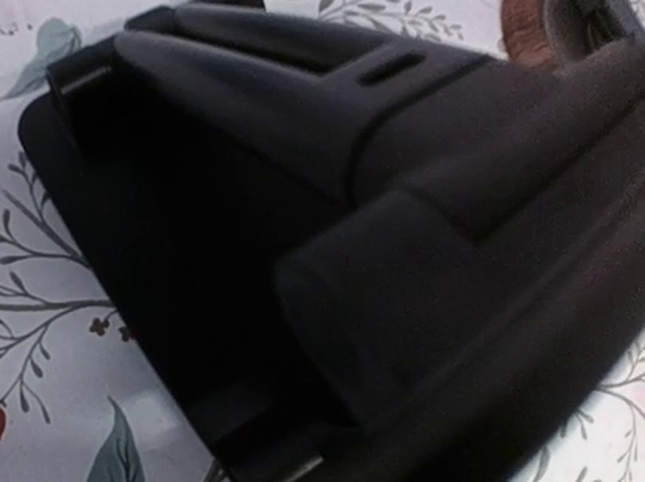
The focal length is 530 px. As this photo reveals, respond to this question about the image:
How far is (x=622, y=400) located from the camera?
14.6 cm

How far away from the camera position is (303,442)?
10.2 centimetres

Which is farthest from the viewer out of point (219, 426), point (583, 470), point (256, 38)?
point (583, 470)

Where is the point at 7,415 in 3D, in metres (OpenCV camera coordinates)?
(-0.066, 0.037, 0.094)

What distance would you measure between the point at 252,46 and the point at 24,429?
8.9cm

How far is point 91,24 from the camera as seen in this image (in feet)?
0.400

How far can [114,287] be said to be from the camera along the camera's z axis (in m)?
0.104

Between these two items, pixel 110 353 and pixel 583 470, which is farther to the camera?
pixel 583 470

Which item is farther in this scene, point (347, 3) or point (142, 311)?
point (347, 3)

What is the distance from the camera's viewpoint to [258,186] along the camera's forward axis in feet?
0.355

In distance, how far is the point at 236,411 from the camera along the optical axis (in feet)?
0.334

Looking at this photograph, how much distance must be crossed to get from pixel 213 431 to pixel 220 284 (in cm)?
3.0

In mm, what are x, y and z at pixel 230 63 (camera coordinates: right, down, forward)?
(-12, -24, 68)

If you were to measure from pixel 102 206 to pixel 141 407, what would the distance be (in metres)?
0.044

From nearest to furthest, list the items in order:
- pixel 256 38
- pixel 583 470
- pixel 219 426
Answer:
pixel 256 38 → pixel 219 426 → pixel 583 470

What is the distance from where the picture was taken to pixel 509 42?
6.44 inches

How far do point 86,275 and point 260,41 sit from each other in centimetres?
6.5

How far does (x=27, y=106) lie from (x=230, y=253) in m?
0.060

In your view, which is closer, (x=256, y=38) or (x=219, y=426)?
(x=256, y=38)

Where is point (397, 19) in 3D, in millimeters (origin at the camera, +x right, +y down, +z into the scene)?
(24, -67, 152)

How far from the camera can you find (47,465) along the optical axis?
0.311 ft

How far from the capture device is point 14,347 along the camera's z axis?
99 mm
